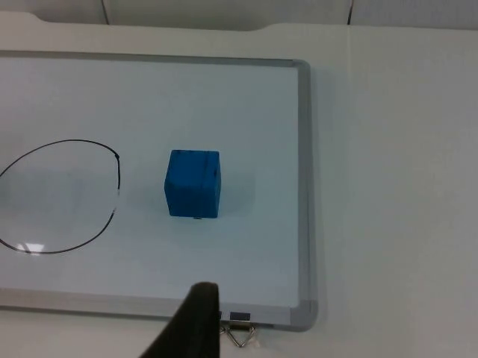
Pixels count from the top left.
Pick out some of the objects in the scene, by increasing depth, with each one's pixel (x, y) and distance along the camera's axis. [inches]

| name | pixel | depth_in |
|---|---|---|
| blue cube | [193, 181] | 17.2 |
| whiteboard | [87, 142] | 21.6 |

